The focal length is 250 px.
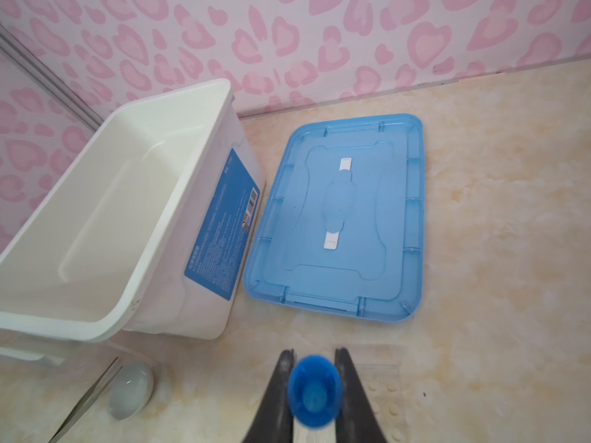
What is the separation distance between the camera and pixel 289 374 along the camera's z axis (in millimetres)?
78

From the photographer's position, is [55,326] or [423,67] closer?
[55,326]

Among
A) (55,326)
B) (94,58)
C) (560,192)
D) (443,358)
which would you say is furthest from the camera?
(94,58)

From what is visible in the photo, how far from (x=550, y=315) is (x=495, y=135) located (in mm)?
249

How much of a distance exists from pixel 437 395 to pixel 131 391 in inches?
15.26

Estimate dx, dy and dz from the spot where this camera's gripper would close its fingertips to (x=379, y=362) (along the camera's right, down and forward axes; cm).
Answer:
(8.8, 9.6, 17.6)

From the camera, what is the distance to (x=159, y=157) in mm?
477

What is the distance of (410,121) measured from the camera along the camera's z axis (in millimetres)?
418

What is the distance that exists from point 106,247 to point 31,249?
0.082m

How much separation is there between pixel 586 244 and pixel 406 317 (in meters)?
0.214

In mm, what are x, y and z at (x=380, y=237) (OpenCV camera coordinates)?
(118, 22, 334)

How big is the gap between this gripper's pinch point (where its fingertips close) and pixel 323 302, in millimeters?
232

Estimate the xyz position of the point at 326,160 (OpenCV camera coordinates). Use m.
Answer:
(0.058, -0.102, 0.445)

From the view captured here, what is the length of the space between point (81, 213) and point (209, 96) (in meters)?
0.241

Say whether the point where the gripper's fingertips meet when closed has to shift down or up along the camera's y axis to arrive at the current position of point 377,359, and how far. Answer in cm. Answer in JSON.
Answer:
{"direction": "down", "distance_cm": 9.5}

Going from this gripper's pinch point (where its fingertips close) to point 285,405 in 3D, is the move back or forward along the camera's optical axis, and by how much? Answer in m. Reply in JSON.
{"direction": "back", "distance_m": 0.026}

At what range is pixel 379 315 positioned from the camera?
28.9 centimetres

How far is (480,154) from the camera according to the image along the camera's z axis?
0.351 m

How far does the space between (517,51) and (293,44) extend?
40.6 centimetres

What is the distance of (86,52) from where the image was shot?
616 mm

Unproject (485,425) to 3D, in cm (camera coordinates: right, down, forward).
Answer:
(17.5, 17.6, 21.6)

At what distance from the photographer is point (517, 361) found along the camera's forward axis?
22.8 centimetres

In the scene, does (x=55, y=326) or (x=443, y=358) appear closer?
(x=55, y=326)

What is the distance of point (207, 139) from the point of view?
295 mm

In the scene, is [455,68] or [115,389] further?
[455,68]

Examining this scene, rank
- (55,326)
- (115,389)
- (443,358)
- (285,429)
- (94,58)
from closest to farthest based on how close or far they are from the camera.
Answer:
(285,429) < (55,326) < (443,358) < (115,389) < (94,58)

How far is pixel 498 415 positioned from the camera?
0.708 ft
